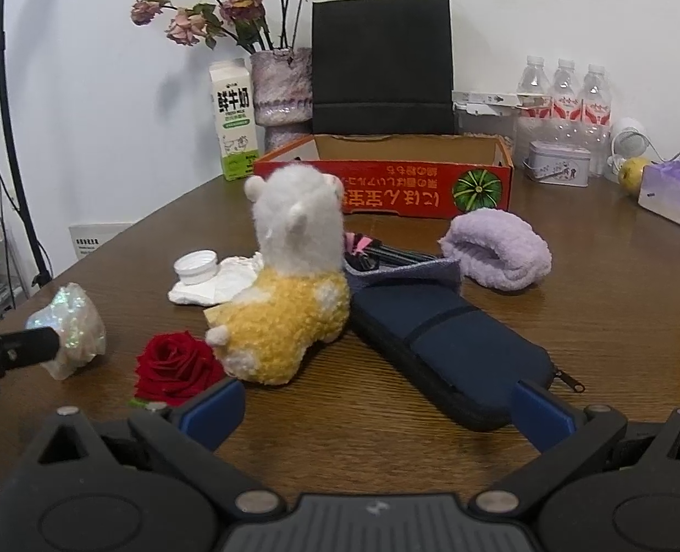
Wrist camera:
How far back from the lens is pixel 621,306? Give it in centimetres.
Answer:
Depth: 28.4 cm.
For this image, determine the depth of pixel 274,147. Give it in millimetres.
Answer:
761 mm.
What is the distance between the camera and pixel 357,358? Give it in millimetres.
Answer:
262 mm.
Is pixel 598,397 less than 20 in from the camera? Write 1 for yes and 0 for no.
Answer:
1
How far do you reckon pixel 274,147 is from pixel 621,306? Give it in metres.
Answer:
Roughly 0.659 m.
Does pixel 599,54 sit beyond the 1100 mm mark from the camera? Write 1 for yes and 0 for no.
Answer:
0
